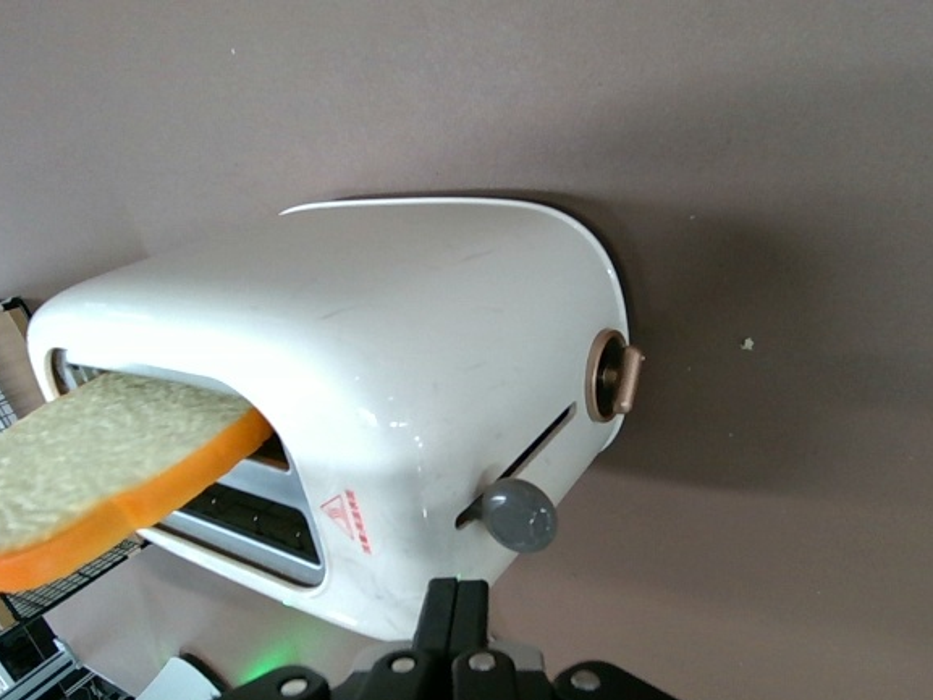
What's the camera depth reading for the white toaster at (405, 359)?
18.0 cm.
